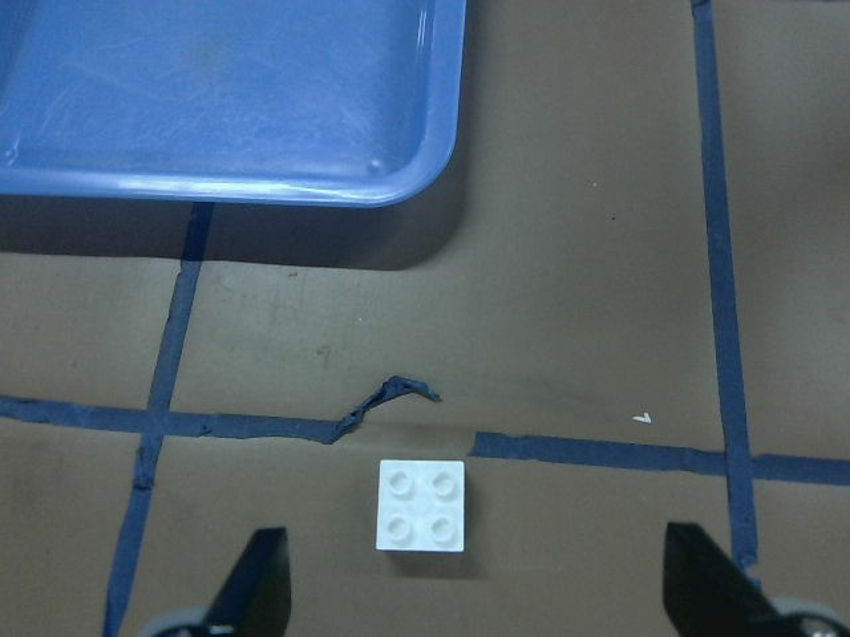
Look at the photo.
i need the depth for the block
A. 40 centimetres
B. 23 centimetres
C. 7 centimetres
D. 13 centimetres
B.
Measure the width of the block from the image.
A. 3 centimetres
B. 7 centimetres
A.
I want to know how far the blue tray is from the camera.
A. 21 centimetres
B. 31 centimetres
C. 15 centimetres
B.
